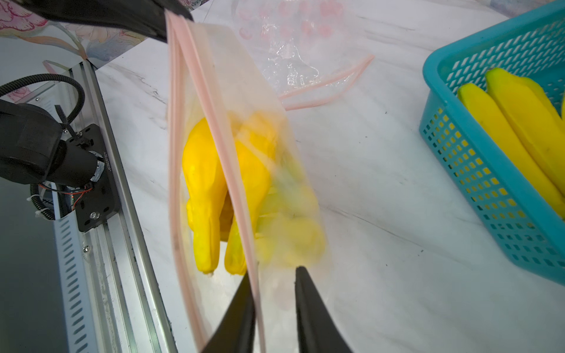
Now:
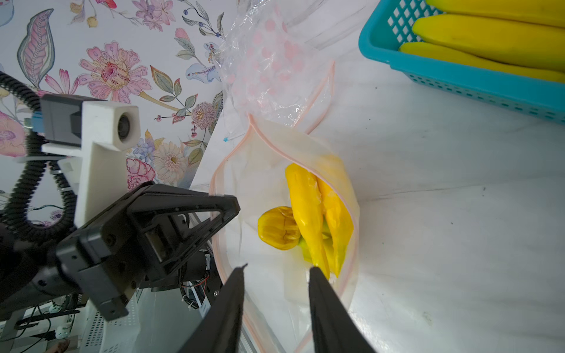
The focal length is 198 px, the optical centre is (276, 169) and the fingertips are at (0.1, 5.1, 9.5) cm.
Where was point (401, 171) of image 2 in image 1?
[369, 200]
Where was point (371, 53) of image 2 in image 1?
[432, 79]
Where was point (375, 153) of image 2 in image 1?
[355, 171]
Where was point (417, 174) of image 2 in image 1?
[380, 211]
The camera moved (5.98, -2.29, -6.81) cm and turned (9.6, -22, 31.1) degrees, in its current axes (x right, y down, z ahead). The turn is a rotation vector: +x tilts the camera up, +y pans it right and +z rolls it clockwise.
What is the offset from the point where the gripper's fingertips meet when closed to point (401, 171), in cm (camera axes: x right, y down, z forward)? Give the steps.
Same point in image 1: (369, 200)
Lens distortion: small
Corrected for the turn = (369, 200) rotated by (-9.6, 22, -31.1) degrees = (504, 152)
Shift in x = 504 − 401 = 103 px
Pixels from centre = 504 − 276 = 228 px
Depth = (focal length × move right − pixels from centre × move ahead) ÷ shift = (198 × 5.98 − 228 × (-6.81)) ÷ 103 = (1184.04 − (-1552.68)) ÷ 103 = 2736.72 ÷ 103 = 26.6 cm
Right of the camera ≈ 17.0 cm
Down from the camera ≈ 0.3 cm
Offset = (right, down, depth) − fingertips = (17.0, 0.3, 26.6) − (0.1, 5.1, 9.5) = (16.9, -4.8, 17.1) cm
Would closing now pinch that exact spot? no
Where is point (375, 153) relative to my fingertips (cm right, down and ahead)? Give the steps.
Same point in image 1: (355, 171)
Lens distortion: small
Corrected for the turn = (355, 171) rotated by (-9.6, 22, -31.1) degrees = (456, 132)
Shift in x = 456 − 375 = 81 px
Pixels from centre = 456 − 276 = 180 px
Depth = (focal length × move right − pixels from centre × move ahead) ÷ shift = (198 × 5.98 − 180 × (-6.81)) ÷ 81 = (1184.04 − (-1225.8)) ÷ 81 = 2409.84 ÷ 81 = 29.8 cm
Right of the camera ≈ 15.0 cm
Down from the camera ≈ -2.2 cm
Offset = (right, down, depth) − fingertips = (15.0, -2.2, 29.8) − (0.1, 5.1, 9.5) = (14.9, -7.3, 20.3) cm
Would closing now pinch that exact spot? no
